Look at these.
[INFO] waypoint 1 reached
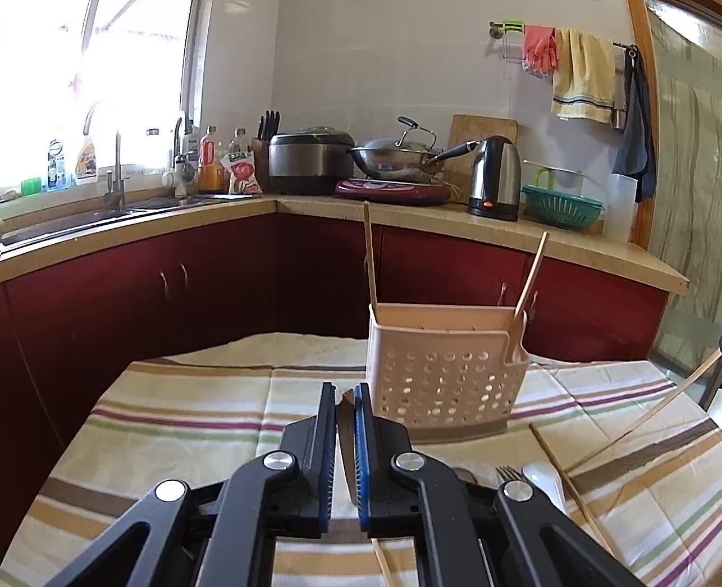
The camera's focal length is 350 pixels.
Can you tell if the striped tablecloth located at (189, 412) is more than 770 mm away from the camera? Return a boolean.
false
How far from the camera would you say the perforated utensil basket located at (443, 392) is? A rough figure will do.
The perforated utensil basket located at (443, 392) has a depth from the camera of 339 mm.
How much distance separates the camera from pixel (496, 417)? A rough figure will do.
In this image, the depth of pixel (496, 417) is roughly 368 mm.
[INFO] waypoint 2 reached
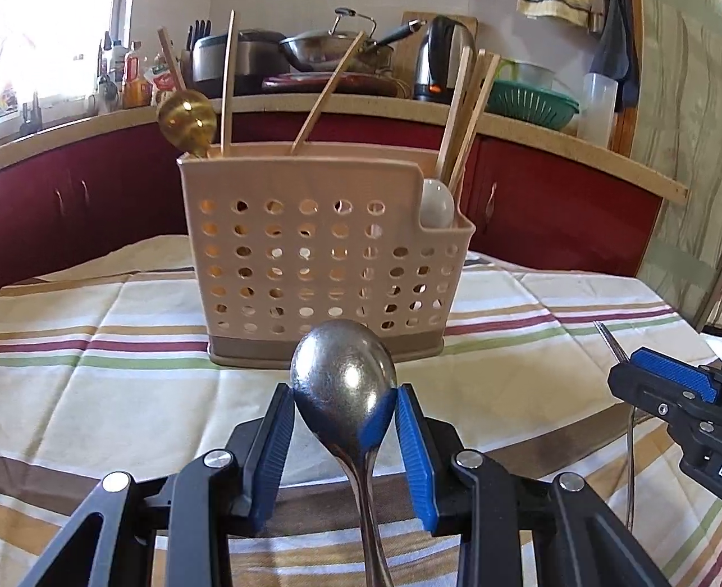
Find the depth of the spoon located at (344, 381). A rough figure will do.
The spoon located at (344, 381) is at a depth of 115 mm.
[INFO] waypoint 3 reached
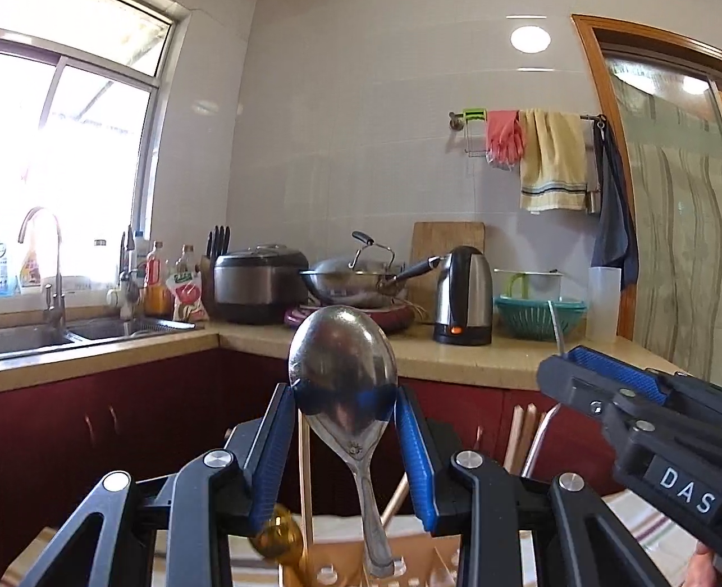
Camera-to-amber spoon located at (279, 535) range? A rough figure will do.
The amber spoon located at (279, 535) sits 182 mm from the camera.
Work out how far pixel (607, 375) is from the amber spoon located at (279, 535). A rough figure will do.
In the real scene, pixel (607, 375) and the amber spoon located at (279, 535) are separated by 215 mm, point to point.
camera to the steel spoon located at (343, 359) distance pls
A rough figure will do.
The steel spoon located at (343, 359) lies at roughly 114 mm from the camera.
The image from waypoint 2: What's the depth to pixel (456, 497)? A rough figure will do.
From the lens, pixel (456, 497) is about 65 mm away.
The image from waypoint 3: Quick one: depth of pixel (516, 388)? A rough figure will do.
Pixel (516, 388) has a depth from the camera of 560 mm.
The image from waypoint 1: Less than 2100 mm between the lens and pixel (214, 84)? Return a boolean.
true
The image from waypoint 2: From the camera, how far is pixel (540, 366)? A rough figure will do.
In camera coordinates, pixel (540, 366) has a depth of 260 mm.
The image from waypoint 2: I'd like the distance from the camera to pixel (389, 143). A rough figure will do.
The camera depth at pixel (389, 143) is 607 mm.
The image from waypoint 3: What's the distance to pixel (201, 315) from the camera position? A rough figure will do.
From the look of it, pixel (201, 315) is 1047 mm from the camera.
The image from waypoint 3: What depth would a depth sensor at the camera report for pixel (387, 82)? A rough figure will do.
The camera sees pixel (387, 82) at a depth of 1245 mm.
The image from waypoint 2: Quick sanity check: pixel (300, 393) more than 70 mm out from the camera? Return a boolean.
true
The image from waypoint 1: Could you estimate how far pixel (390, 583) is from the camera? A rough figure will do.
The camera depth at pixel (390, 583) is 200 mm.
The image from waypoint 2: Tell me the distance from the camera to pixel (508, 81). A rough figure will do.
In camera coordinates, pixel (508, 81) has a depth of 682 mm.
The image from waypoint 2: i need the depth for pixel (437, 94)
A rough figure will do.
Pixel (437, 94) lies at roughly 659 mm from the camera.
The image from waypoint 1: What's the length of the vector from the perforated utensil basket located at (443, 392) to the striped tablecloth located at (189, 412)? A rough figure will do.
distance from the perforated utensil basket located at (443, 392) to the striped tablecloth located at (189, 412) is roughly 303 mm
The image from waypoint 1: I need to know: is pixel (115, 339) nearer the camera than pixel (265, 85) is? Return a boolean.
true
